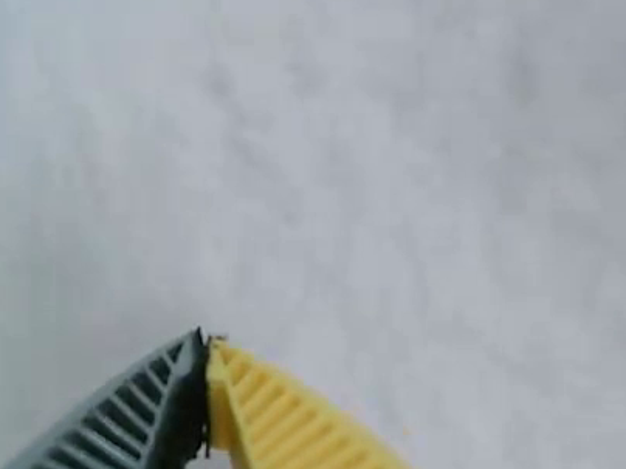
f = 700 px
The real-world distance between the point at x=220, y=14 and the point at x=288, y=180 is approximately 5.5 cm.
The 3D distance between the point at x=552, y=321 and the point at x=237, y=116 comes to 9.1 cm.
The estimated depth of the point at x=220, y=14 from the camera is 19.3 cm.
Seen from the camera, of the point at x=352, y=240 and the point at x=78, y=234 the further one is the point at x=78, y=234.
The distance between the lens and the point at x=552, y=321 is 14.7 cm.
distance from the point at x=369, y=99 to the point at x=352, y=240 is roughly 3.6 cm
